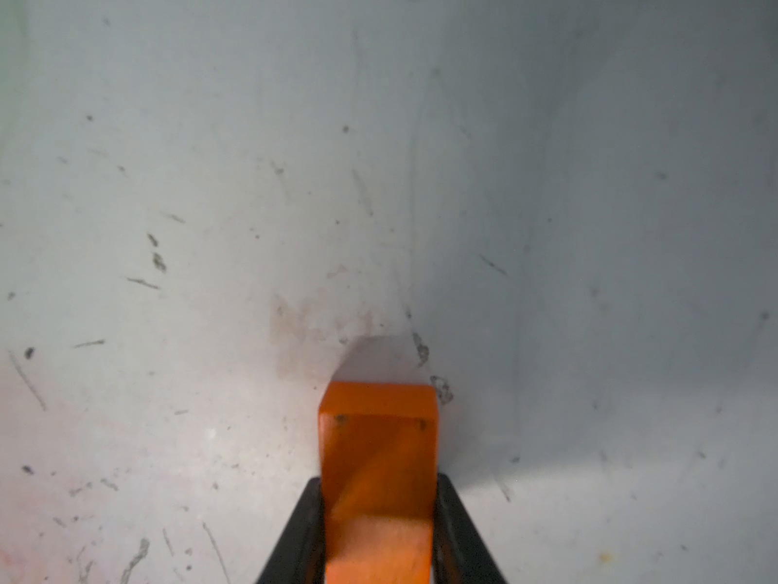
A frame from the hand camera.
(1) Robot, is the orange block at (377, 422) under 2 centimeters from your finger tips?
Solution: no
